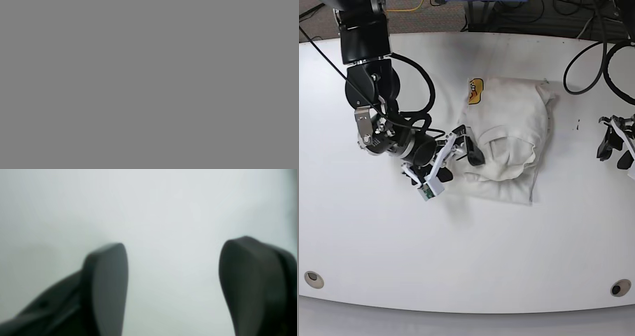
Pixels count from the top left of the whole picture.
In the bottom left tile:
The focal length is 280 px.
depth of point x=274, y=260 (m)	0.080
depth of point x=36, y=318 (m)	0.076
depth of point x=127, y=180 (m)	0.241
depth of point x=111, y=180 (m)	0.244
